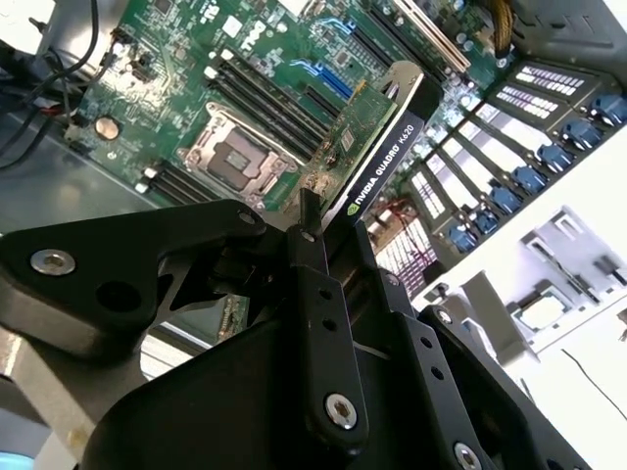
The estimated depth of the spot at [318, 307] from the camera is 8.5 cm.
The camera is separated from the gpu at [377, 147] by 12.8 cm.
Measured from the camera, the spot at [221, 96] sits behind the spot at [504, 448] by 27.2 cm.
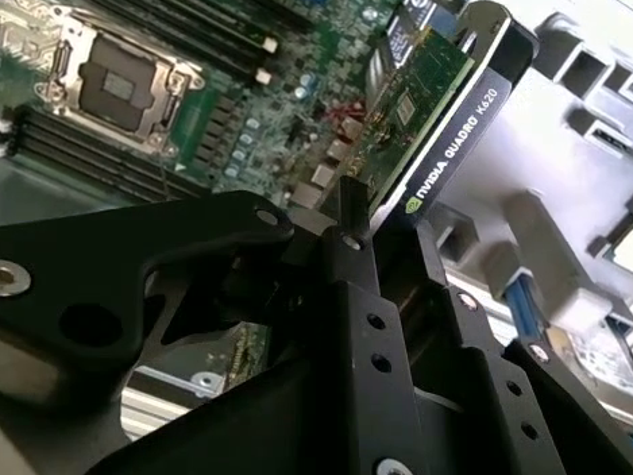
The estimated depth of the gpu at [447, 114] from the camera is 12.4 cm.
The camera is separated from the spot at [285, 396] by 7.7 cm.
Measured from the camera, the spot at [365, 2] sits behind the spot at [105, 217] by 24.8 cm.
